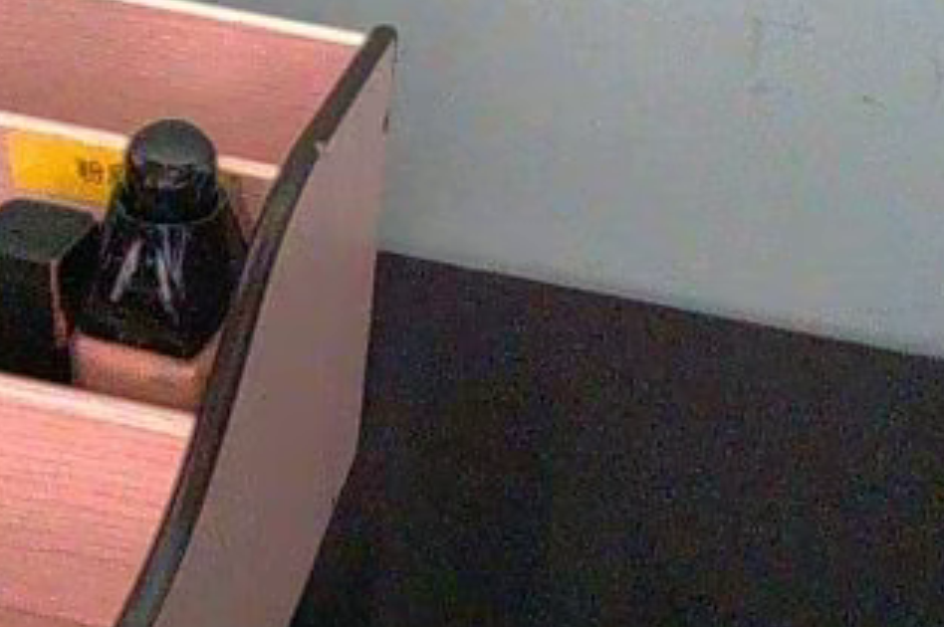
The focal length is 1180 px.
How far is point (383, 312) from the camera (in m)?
0.43
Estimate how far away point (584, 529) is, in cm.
35.3
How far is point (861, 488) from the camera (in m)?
0.38
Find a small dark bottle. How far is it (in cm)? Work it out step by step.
Location: (168, 234)
Edge pixels: (146, 346), (201, 132)
Size in the image = √((201 - 146)² + (346 - 132)²) = 221 px
True size ≈ 4.2 cm
Depth = focal length × true size / size in the image = 1180 × 4.2 / 221 = 22.4 cm
